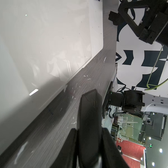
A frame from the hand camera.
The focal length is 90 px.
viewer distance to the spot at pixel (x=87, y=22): 15.3 centimeters.
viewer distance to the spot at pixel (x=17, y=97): 7.0 centimeters.
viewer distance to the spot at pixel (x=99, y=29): 22.1 centimeters.
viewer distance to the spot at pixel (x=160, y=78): 61.0 centimeters.
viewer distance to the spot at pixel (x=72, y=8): 11.1 centimeters.
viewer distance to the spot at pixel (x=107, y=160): 6.5 centimeters.
